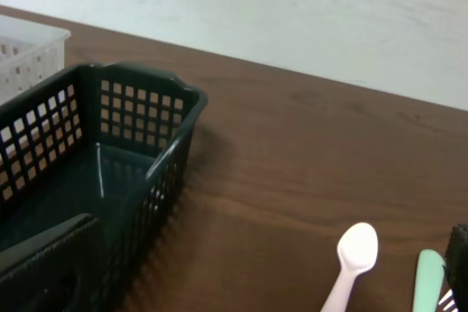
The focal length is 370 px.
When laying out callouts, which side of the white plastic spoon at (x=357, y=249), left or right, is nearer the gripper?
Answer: Left.
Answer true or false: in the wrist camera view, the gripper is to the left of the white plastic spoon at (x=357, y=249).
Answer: True.
